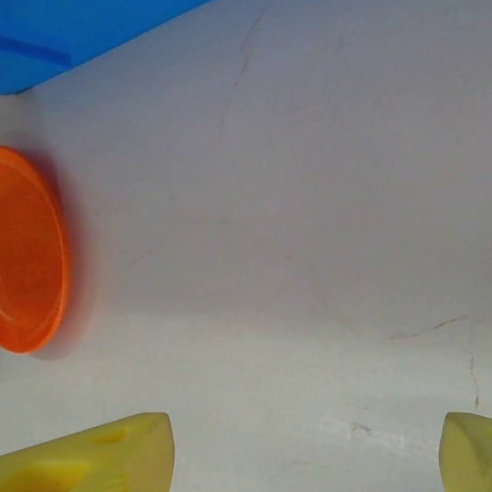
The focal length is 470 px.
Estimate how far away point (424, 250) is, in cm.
19.7
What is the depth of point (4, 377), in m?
0.40
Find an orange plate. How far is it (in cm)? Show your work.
Position in the image: (10, 235)
Edges: (11, 149), (11, 350)
Size in pixels = 350 - 149 = 201 px
Physical size ≈ 14.7 cm
Distance from the camera = focal length · physical size / size in pixels = 470 · 14.7 / 201 = 34.4 cm
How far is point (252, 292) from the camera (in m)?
0.25
